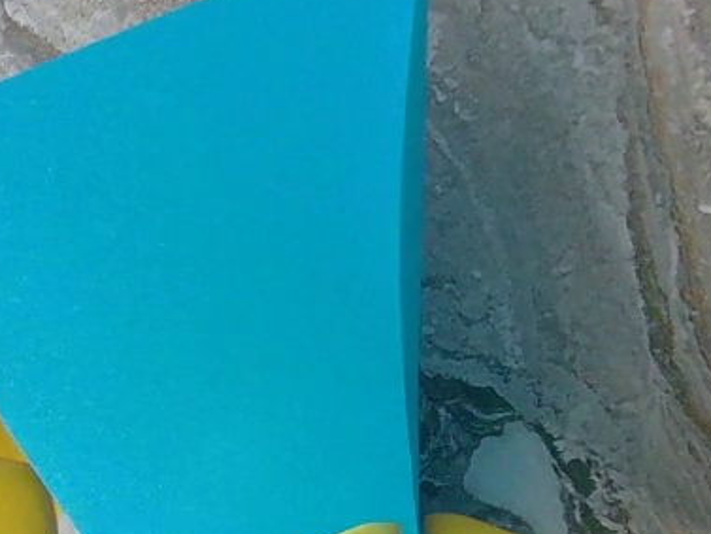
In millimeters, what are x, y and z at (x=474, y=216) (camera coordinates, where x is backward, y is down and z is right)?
(-119, -8, 19)

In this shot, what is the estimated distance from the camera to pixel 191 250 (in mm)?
109

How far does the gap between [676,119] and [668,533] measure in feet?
0.185

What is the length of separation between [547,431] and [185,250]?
0.061m

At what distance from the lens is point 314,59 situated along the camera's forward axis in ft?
0.325

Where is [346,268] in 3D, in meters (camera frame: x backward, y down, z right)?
(-0.103, 0.000, -0.001)

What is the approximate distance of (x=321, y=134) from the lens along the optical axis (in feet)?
0.330

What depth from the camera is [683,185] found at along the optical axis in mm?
92

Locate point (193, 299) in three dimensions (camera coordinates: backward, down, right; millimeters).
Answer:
(-110, 5, -24)

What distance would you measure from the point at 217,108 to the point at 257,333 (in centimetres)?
3.2

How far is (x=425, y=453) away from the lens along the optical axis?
0.133 m

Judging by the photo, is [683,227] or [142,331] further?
[142,331]

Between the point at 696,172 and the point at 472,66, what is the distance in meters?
0.041

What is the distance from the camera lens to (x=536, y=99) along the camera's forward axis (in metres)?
0.108

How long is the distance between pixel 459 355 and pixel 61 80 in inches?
2.96

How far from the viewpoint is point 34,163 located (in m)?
0.115

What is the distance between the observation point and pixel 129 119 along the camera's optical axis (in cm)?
10.8

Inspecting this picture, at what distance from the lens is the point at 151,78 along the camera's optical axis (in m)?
0.106

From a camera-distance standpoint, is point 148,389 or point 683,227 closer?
point 683,227
